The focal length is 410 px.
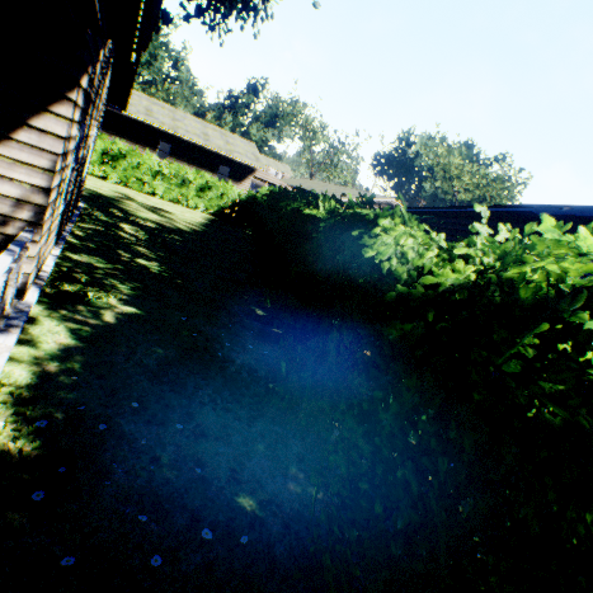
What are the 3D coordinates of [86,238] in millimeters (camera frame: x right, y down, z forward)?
(-5292, -1486, 10990)

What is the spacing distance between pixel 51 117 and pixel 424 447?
5.71 meters

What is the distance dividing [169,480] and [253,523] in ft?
2.80

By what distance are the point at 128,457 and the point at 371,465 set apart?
88.8 inches

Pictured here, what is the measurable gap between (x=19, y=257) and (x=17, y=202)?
0.86 metres

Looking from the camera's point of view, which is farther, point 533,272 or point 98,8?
point 98,8

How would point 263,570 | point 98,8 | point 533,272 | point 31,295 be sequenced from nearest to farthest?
point 533,272 → point 263,570 → point 98,8 → point 31,295

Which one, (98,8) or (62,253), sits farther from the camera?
(62,253)

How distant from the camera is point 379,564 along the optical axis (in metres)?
2.35

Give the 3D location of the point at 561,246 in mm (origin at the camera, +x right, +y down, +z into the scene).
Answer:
(1276, -236, 1830)

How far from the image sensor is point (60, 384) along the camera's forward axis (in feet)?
15.4

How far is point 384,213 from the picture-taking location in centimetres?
395

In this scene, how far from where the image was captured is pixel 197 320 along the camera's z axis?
7954mm

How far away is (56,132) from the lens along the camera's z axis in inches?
212

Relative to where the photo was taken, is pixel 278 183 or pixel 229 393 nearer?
pixel 229 393

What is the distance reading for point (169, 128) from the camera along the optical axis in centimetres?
3303

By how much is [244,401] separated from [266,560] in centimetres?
243

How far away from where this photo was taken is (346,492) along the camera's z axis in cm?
286

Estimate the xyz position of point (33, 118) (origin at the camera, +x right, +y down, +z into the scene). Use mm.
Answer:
(-3148, -2149, 5262)

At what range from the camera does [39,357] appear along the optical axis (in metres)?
5.07

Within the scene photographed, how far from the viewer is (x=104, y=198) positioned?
18.3 meters

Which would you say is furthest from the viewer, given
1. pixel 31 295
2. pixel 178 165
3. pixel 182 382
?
pixel 178 165

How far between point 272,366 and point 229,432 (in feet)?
7.53
